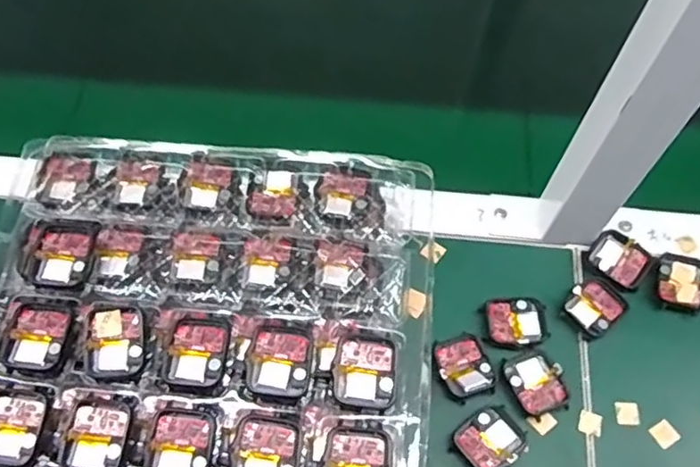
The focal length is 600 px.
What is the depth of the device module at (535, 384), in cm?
42.4
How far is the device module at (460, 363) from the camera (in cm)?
43.0
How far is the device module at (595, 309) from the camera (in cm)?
45.0
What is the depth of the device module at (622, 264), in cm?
46.0
